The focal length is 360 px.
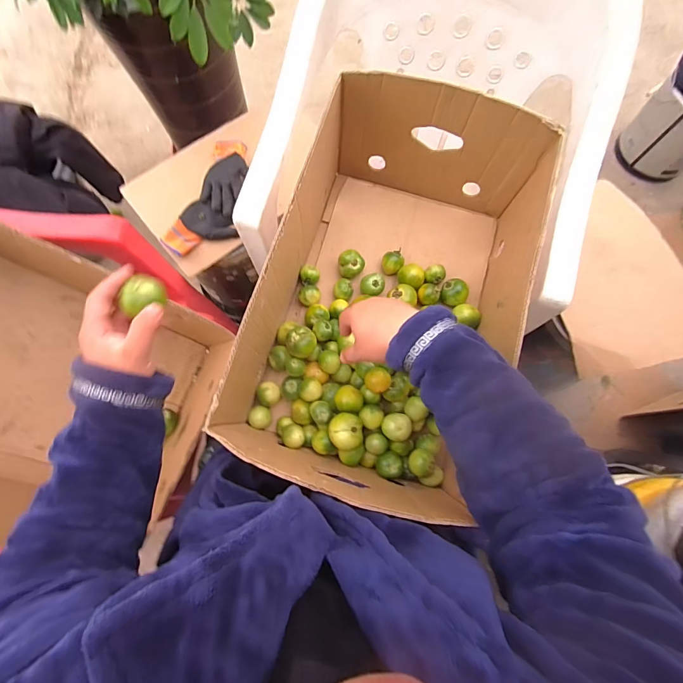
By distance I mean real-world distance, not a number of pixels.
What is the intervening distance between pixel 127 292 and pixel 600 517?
0.481m

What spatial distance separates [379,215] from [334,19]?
325 mm

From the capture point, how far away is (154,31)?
86.8cm

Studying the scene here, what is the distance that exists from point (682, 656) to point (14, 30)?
2475 millimetres

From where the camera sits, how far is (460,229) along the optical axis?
65.9 centimetres

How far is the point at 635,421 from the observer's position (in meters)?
0.860

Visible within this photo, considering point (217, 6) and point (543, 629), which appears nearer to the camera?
point (543, 629)

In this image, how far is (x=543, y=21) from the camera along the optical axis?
56.5 cm

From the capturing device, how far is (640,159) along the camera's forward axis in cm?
133.9

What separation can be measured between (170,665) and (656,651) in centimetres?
28.0

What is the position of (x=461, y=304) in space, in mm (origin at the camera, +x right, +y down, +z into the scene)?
(202, -62, 608)

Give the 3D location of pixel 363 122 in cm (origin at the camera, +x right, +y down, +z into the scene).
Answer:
(3.6, -35.3, 58.1)

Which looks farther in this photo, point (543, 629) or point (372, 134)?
point (372, 134)

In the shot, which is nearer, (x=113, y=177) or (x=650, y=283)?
(x=650, y=283)

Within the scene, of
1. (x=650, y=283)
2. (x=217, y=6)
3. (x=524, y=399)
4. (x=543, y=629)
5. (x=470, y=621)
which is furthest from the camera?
(x=650, y=283)

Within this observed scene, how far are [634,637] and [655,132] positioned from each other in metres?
1.651

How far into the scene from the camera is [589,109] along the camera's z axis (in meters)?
0.601

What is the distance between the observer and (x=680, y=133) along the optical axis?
1177 mm

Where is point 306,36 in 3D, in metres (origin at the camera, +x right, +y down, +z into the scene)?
(-0.058, -0.514, 0.609)

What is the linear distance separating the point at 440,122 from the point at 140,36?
0.826 metres

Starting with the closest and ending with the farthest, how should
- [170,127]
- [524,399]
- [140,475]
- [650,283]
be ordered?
[524,399]
[140,475]
[650,283]
[170,127]

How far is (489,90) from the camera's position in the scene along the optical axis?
669 millimetres

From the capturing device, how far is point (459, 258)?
65.0 centimetres
